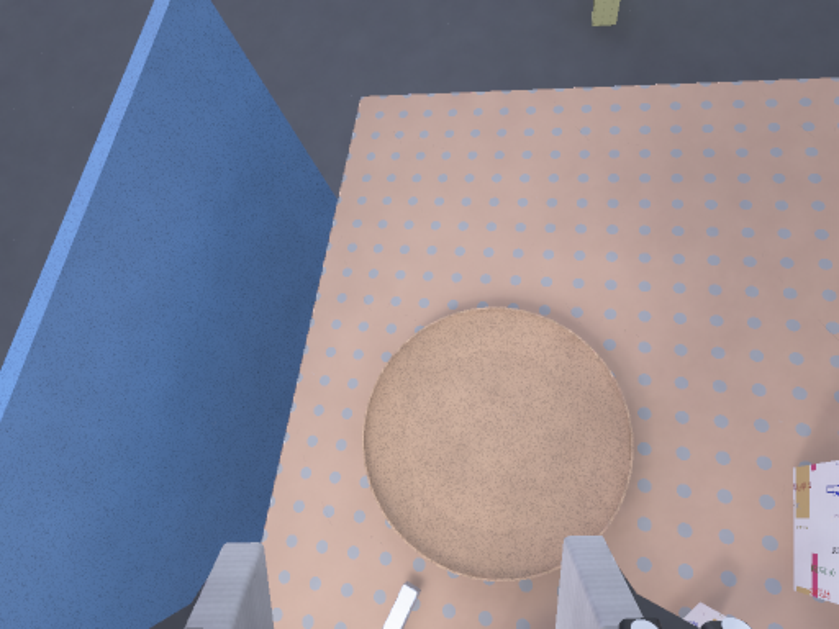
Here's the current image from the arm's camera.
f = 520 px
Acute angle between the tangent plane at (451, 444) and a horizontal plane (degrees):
0
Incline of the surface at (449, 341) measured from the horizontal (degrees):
22
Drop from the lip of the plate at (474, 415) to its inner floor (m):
0.022
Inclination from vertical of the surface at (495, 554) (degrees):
68
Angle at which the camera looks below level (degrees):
66
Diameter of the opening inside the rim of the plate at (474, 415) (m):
0.248
